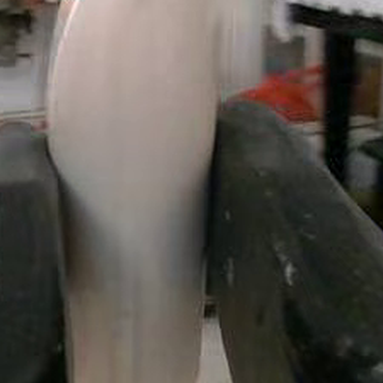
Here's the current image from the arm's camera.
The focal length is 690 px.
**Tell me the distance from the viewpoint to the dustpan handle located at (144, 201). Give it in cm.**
around 8.3 cm

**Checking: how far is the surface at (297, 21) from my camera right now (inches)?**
around 58.1 in

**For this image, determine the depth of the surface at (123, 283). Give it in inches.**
around 3.5 in

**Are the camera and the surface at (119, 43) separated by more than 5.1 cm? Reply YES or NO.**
YES

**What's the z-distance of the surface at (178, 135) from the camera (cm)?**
around 8.0 cm

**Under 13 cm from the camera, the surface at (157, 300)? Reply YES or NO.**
YES

